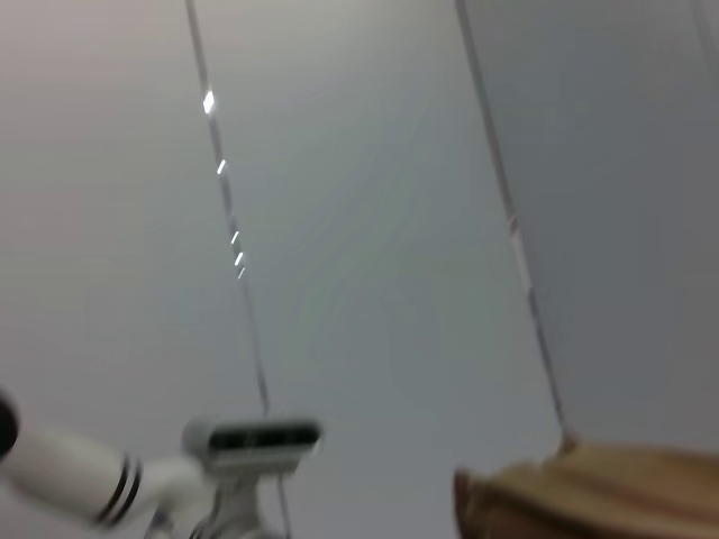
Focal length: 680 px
Q: Which is closer: the spot at pixel (553, 341), the spot at pixel (6, 321)? Reply in plain English.
A: The spot at pixel (6, 321) is nearer the lens.
Q: Need depth of the spot at pixel (318, 309) from the camera. Use cm. Reply in plain English.
A: That's 91.0 cm.
Q: What's the camera depth reading for the spot at pixel (305, 481)? Use cm. Reply in plain English.
A: The depth is 87.2 cm.
Q: What is the distance between the camera and the spot at pixel (318, 311)? Use cm. Reply in plain English.
A: The camera is 90.9 cm from the spot at pixel (318, 311).
